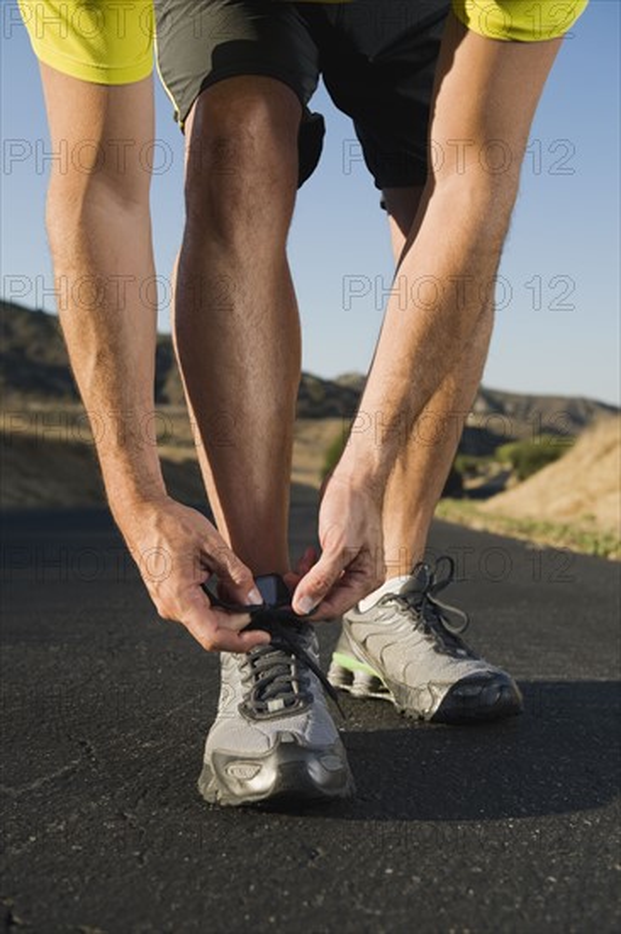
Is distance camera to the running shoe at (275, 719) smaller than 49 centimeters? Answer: no
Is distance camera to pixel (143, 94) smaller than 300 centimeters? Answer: yes
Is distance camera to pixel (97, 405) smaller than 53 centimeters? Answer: no
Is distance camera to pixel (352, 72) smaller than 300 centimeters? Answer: yes
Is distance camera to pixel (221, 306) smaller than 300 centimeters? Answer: yes
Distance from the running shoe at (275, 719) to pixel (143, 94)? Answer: 51.6 centimeters
